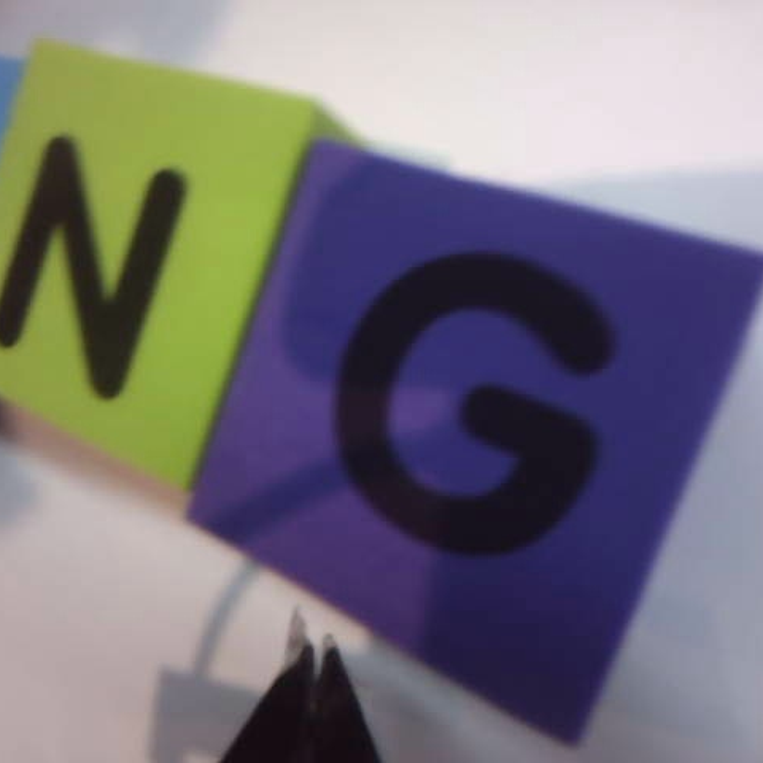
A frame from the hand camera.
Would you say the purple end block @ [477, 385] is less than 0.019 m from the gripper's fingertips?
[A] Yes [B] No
B

